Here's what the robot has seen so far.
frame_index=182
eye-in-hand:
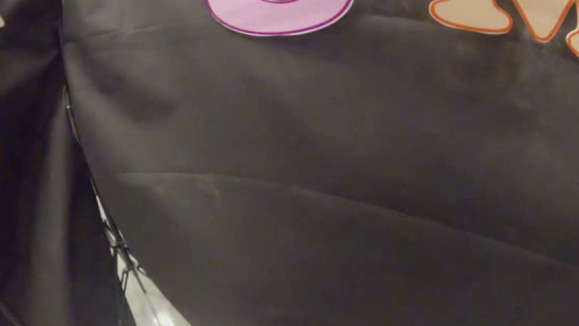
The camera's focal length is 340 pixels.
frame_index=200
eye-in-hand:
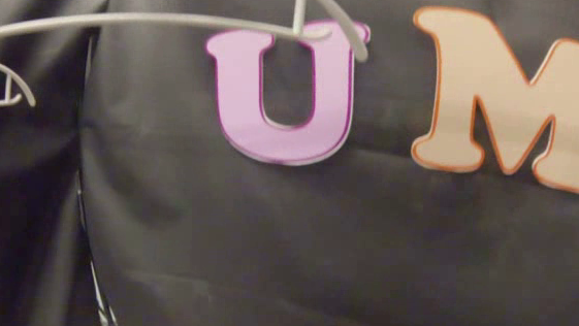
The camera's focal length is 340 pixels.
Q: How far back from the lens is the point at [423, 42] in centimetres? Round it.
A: I'd say 42 centimeters.
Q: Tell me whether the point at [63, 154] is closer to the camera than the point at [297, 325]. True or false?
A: False.
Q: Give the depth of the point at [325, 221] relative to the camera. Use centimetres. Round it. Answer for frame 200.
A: It's roughly 48 centimeters from the lens.
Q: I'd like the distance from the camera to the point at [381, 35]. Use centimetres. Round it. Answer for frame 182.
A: I'd estimate 40 centimeters.
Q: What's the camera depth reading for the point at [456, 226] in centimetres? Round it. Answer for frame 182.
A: It's 44 centimeters away.
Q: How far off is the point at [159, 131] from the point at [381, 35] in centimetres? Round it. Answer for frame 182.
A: approx 40 centimeters
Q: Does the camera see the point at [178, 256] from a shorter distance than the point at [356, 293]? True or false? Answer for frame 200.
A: False.
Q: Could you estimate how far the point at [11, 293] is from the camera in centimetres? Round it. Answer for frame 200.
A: Approximately 45 centimeters.
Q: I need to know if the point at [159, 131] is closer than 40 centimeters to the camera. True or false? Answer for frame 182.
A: False.
